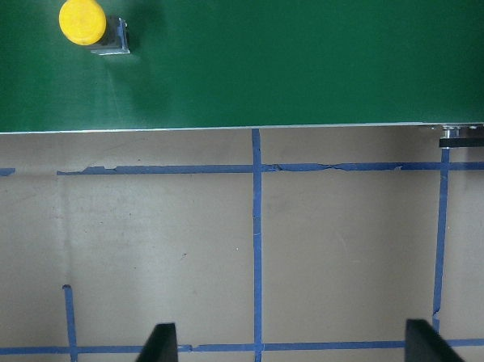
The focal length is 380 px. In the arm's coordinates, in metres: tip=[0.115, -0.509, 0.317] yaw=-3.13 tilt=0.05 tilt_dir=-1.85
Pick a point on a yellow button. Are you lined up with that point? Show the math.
Yellow button: pixel (82, 16)
Where the gripper would land: (267, 223)
Error right in the picture ≈ -0.163 m
Error up in the picture ≈ 0.208 m
Picture right, in the arm's axes = (cos(yaw), sin(yaw)) = (cos(-3.13), sin(-3.13)) = (-1.000, -0.012)
Picture up, in the arm's axes = (-sin(yaw), cos(yaw)) = (0.012, -1.000)
Move = error right × picture right + error up × picture up = -0.163 × (-1.000, -0.012) + 0.208 × (0.012, -1.000) = (0.165, -0.206) m
New position = tip + move = (0.115, -0.509) + (0.165, -0.206) = (0.280, -0.715) m
Length of the move = √(0.165² + (-0.206)²) = 0.264 m
Lined up (within 0.02 m)? 0.264 ≥ 0.02, so no
